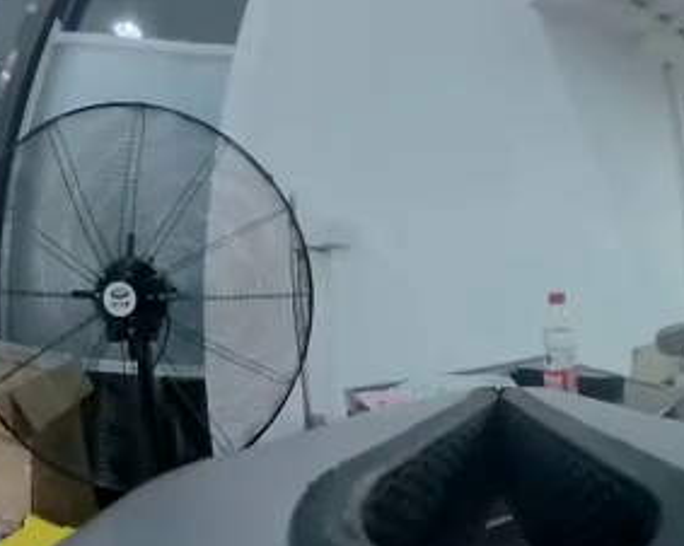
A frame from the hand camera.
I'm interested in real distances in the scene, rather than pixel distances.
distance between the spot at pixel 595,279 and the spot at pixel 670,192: 0.78 m
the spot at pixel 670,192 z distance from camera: 1.31 m
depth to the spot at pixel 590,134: 1.23 m
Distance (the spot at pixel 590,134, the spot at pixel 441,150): 0.75 m
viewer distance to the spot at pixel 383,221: 1.13 m
